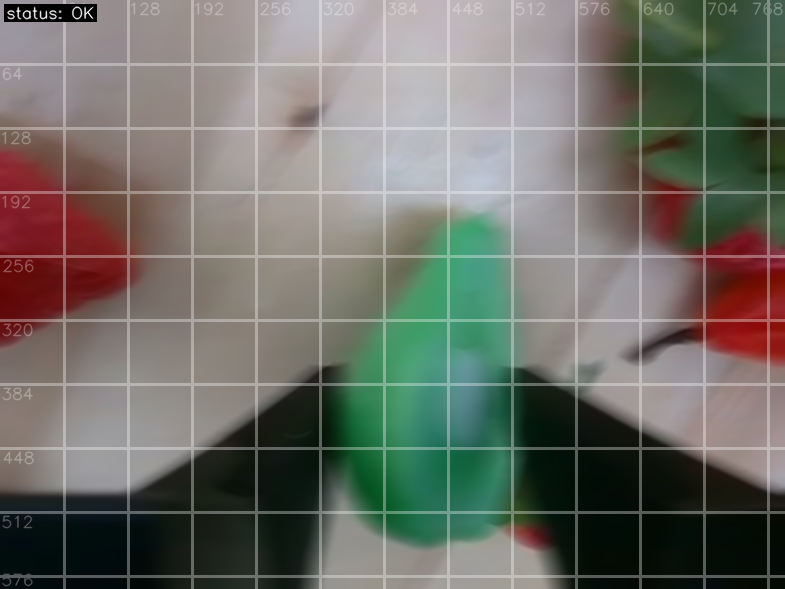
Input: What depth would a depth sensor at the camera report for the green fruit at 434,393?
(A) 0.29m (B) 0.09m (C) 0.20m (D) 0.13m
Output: (B) 0.09m
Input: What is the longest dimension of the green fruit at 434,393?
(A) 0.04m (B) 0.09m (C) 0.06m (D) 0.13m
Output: (C) 0.06m
